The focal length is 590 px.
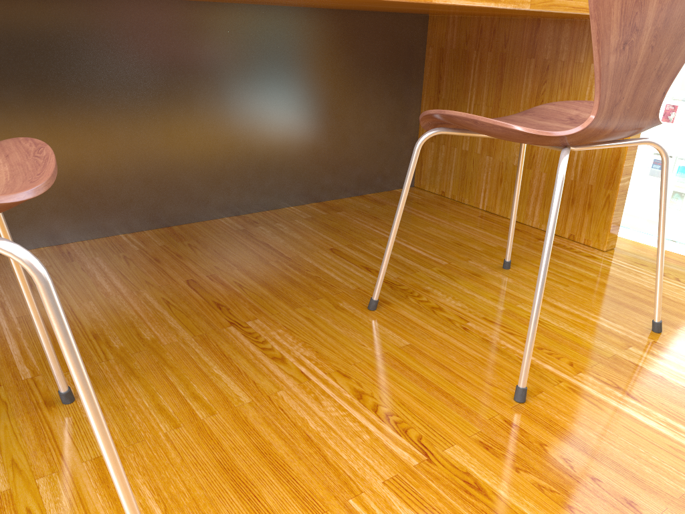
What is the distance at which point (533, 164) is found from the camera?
5.43 feet

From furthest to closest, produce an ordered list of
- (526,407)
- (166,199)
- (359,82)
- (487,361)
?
(359,82) → (166,199) → (487,361) → (526,407)

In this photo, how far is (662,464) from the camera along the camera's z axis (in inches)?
30.8

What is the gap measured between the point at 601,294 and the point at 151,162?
3.63 feet

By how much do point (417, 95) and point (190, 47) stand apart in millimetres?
783

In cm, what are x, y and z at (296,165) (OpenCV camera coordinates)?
(-14, -27, 175)

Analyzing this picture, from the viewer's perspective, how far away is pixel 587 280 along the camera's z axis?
4.43ft

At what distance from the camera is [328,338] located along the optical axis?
1.06 m

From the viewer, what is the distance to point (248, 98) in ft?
5.22

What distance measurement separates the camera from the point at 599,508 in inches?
27.8

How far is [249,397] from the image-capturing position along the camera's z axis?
88 centimetres

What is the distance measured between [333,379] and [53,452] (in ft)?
1.31

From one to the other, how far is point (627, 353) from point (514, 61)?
926mm

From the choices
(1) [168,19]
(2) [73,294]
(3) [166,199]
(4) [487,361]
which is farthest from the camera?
(3) [166,199]

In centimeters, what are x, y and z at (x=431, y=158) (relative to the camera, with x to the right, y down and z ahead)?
(30, -33, 198)

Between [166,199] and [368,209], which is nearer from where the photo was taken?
[166,199]

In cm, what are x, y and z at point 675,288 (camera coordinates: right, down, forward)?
(75, 7, 133)

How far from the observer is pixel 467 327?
3.66 ft

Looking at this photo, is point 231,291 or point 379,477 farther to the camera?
point 231,291

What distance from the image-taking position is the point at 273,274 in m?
1.31

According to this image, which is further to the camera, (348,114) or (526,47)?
(348,114)

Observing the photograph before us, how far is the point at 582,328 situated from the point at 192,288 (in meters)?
0.78

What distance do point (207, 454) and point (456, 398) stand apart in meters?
0.38
